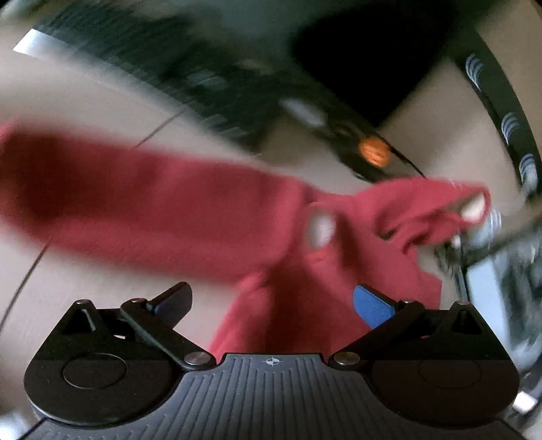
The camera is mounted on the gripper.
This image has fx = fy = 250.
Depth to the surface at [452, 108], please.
36.5cm
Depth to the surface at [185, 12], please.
25.7cm
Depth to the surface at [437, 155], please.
44.2cm
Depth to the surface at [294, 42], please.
26.8cm
